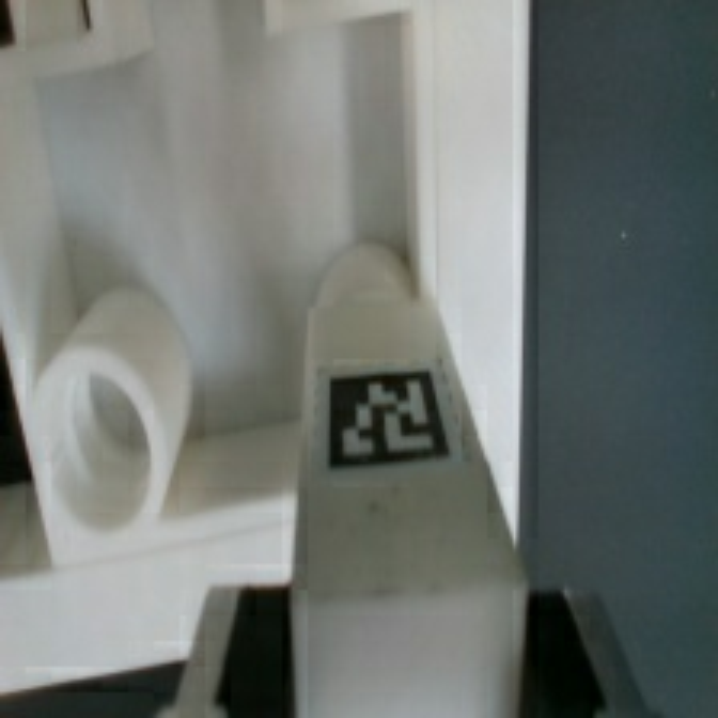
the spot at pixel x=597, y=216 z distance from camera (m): 0.153
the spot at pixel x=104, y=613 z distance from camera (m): 0.134
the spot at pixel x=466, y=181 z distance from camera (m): 0.117
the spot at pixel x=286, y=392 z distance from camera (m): 0.154
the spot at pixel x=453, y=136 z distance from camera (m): 0.114
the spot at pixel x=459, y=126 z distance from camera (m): 0.114
